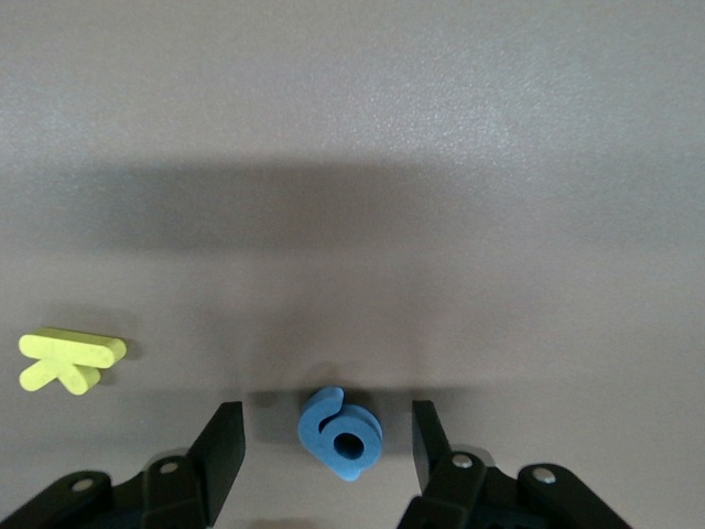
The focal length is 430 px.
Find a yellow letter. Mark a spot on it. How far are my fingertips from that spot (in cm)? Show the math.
Where the fingertips would meet: at (326, 421), depth ~ 16.4 cm
Yellow letter: at (69, 358), depth ~ 14.7 cm
Forward = object depth - fingertip depth = 14.7 - 16.4 = -1.7 cm
Right of the fingertips ~ -8.8 cm
Down from the fingertips ~ -2.8 cm
Total distance = sqrt(forward**2 + right**2 + down**2) = sqrt((-1.7)**2 + (-8.8)**2 + (-2.8)**2) = 9.4 cm
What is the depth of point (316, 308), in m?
0.148
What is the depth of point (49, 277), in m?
0.148
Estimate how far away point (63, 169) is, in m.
0.139
